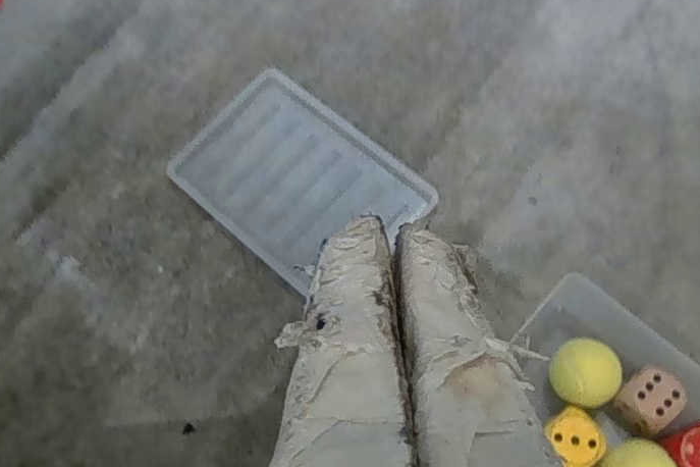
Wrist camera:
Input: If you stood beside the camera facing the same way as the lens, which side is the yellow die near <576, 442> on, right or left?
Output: Right.
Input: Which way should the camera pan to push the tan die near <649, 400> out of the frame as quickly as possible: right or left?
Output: Left.
